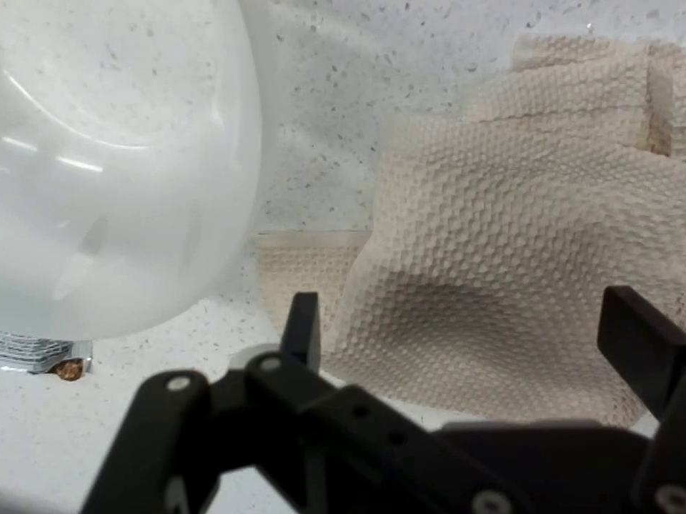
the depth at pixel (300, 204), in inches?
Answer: 10.3 in
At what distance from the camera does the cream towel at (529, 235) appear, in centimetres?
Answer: 18.7 cm
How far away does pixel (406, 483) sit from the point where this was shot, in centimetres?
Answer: 7.4 cm
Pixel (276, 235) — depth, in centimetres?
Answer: 27.0 cm
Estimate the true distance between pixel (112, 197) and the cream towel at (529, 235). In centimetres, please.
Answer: 19.3 cm
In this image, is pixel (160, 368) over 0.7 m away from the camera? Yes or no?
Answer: No
